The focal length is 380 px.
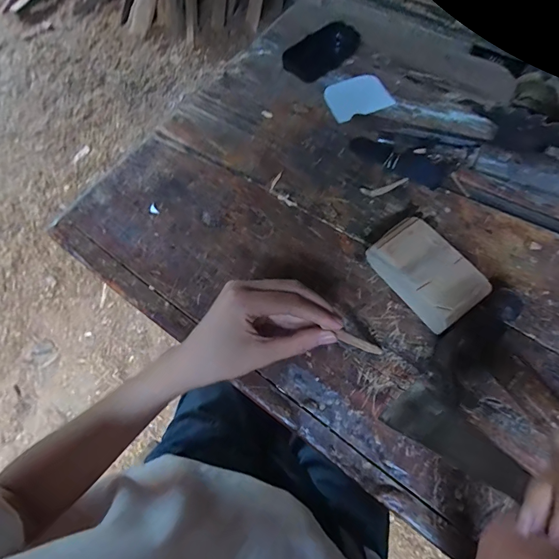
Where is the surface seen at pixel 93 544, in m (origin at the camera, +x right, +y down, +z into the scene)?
(-0.112, 0.160, 0.228)

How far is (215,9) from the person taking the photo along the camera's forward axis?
6.046ft

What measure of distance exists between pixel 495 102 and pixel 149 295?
49.4 cm

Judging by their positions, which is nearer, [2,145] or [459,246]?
[459,246]

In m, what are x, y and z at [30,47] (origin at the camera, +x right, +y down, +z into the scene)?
(-1.256, -1.170, 1.908)

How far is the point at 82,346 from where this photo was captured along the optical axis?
1.262 meters

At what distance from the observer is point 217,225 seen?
412 millimetres

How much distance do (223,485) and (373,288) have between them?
0.806 feet

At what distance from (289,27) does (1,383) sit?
132.8 centimetres

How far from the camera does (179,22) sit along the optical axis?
6.024 feet

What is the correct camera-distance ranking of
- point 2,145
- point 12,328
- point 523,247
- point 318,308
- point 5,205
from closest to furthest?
point 318,308, point 523,247, point 12,328, point 5,205, point 2,145

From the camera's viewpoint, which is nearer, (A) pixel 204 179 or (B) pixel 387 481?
(B) pixel 387 481

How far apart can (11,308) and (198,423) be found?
1110mm

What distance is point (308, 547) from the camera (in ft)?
0.995

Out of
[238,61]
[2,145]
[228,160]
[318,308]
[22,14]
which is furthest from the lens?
[22,14]

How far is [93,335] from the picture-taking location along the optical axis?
1270mm

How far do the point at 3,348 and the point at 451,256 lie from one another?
143.9 cm

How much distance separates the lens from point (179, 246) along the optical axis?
402 millimetres

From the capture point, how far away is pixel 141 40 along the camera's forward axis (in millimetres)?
1876

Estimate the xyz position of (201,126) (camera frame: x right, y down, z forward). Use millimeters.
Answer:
(-98, -191, 472)

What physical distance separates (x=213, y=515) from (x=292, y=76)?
51.1 cm

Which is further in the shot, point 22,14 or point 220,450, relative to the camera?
point 22,14

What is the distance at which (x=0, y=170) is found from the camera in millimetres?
1532
